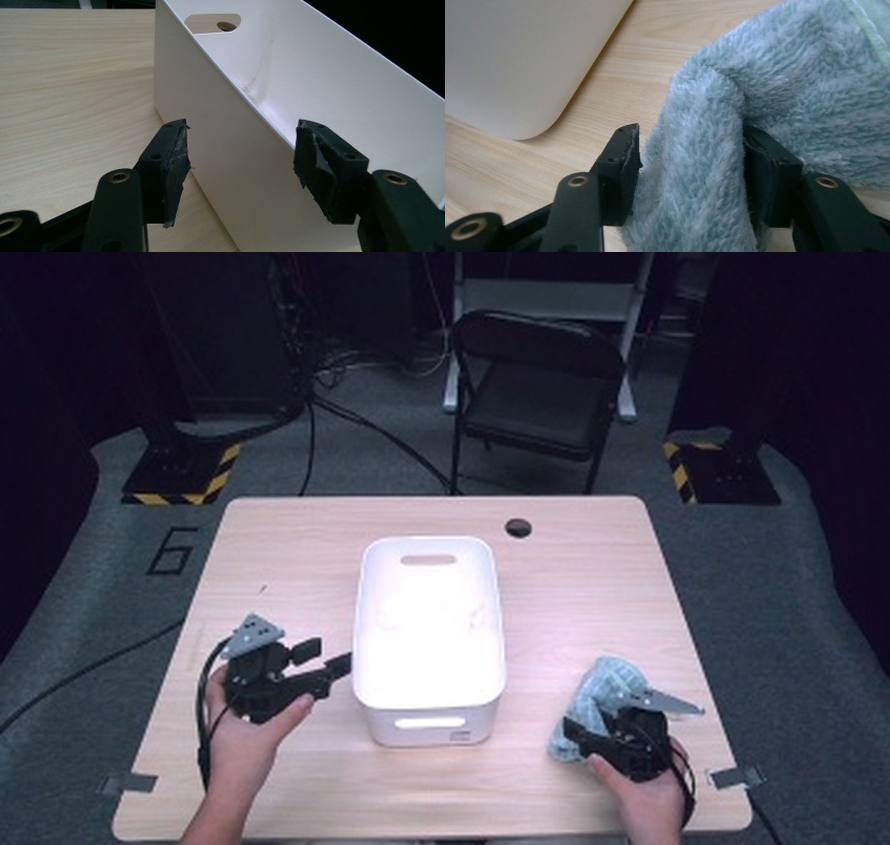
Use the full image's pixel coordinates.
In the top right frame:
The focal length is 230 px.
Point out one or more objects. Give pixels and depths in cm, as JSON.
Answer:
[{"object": "teal cloth", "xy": [781, 94], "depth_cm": 8.6}]

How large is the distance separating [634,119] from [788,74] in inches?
4.19

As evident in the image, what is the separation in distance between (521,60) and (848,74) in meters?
0.182

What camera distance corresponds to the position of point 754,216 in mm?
80

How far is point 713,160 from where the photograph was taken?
0.074 metres

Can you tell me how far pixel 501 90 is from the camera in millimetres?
147

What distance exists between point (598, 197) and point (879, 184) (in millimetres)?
97

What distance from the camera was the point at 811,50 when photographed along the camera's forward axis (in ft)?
0.301

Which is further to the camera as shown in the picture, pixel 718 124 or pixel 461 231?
pixel 718 124

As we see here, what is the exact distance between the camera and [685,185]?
0.074 metres

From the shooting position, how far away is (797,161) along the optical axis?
68 millimetres

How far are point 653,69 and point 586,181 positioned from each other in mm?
136

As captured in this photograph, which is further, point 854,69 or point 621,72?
point 621,72

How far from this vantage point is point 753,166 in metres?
0.080

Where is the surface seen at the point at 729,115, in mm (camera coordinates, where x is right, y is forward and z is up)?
(22, 79, 4)

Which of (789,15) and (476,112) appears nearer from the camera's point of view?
(789,15)

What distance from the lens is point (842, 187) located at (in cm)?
6.2

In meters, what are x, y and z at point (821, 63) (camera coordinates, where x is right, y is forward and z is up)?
(0.063, 0.093, 0.025)
